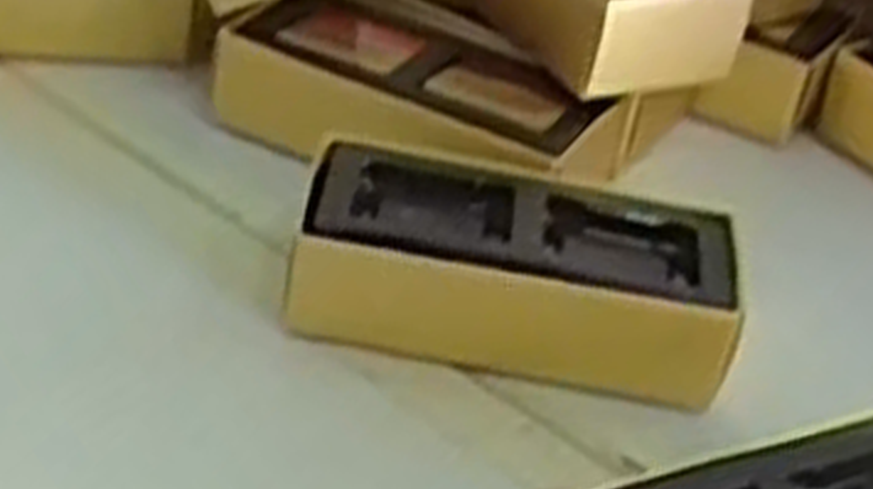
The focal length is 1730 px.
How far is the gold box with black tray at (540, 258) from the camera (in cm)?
46.4
